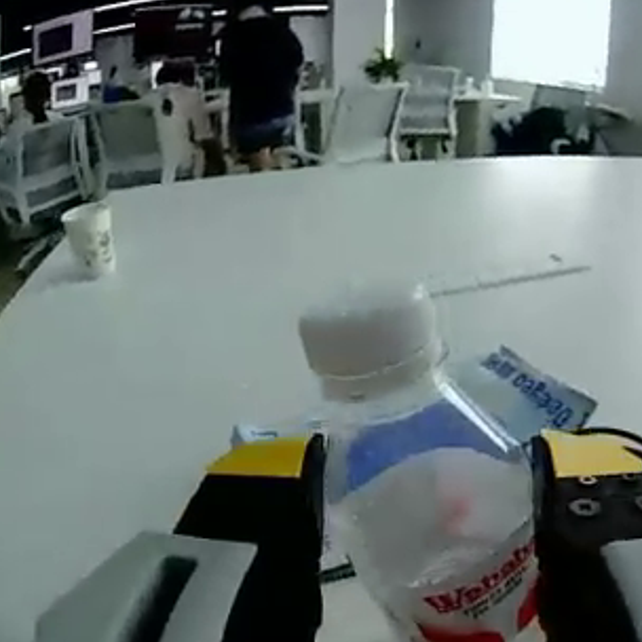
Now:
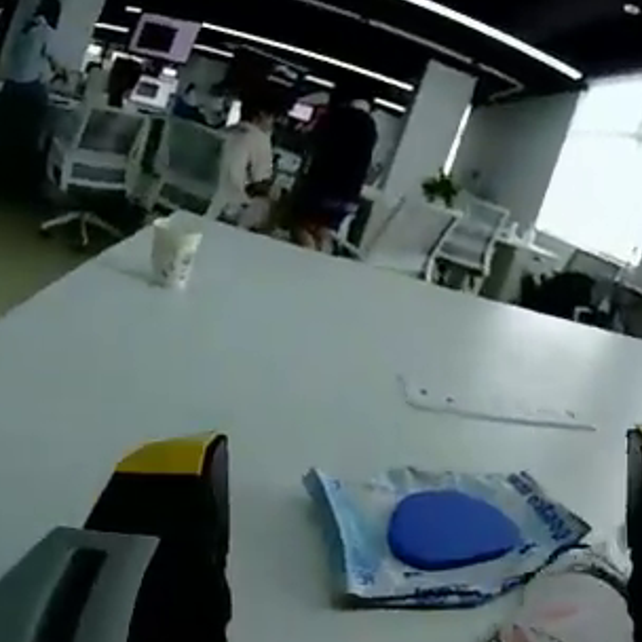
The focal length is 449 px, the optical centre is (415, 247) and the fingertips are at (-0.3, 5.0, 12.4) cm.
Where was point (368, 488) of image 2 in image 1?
[350, 421]
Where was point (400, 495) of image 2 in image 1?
[380, 419]
